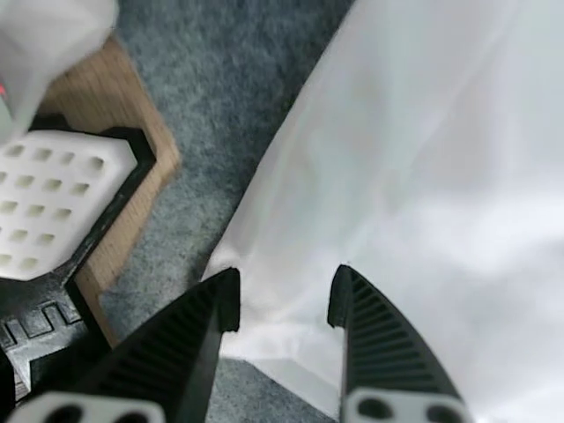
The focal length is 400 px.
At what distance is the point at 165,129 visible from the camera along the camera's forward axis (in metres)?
0.16

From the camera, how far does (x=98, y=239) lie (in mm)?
165

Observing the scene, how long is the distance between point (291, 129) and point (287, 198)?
0.03 metres

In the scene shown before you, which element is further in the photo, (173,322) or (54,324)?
(54,324)

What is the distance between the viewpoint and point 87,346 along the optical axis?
0.570ft

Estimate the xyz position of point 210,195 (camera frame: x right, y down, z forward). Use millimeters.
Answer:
(-27, -5, 164)

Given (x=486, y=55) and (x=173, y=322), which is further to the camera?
(x=486, y=55)

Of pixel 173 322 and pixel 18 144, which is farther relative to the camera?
pixel 18 144

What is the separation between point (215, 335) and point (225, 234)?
0.201 ft

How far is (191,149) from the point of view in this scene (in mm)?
161

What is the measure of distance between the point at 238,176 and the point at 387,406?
108 mm

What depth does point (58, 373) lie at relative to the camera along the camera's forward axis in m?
0.17

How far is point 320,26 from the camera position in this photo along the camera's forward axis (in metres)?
0.15

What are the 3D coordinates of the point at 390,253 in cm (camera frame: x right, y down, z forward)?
(4.6, 1.9, 16.2)

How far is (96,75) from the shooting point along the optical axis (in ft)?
0.52

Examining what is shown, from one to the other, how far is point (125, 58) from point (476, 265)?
0.534ft

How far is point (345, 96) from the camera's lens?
0.524 feet

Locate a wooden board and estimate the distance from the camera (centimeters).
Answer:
(133,115), 15.9 centimeters
